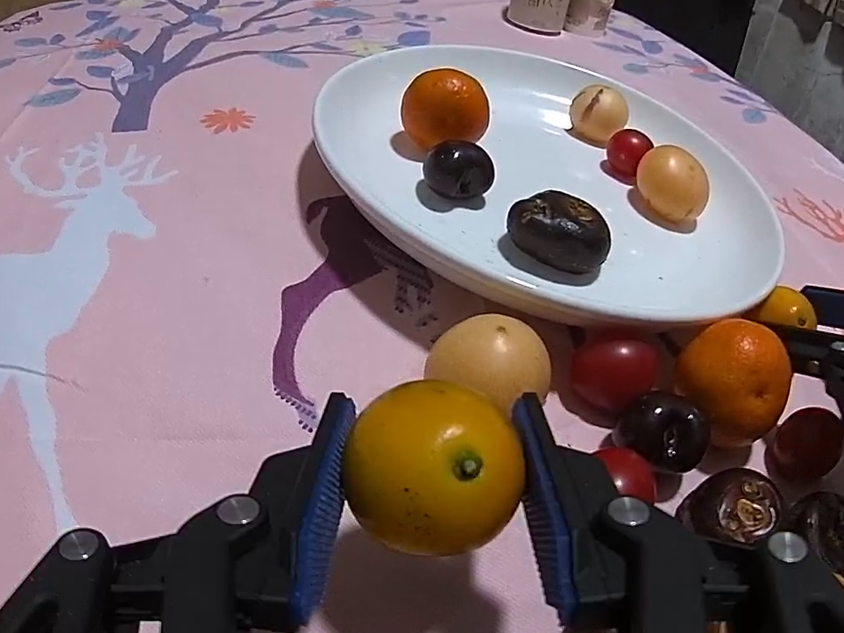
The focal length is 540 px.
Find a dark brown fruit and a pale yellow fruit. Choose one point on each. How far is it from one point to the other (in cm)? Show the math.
Dark brown fruit: pixel (738, 504), depth ≈ 13.9 cm
Pale yellow fruit: pixel (490, 354), depth ≈ 15.8 cm
Gap across the image ≈ 9.3 cm
Depth gap = 15.8 - 13.9 = 1.9 cm
Total distance = sqrt(gap across the image^2 + depth gap^2) = sqrt(9.3^2 + 1.9^2) = 9.5 cm
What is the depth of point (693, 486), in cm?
16.6
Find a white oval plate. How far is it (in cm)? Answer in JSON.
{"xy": [660, 274], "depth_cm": 24.1}
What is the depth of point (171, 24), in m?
0.426
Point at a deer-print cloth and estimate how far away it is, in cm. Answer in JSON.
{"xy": [144, 290], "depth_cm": 19.3}
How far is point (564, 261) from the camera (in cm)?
21.8
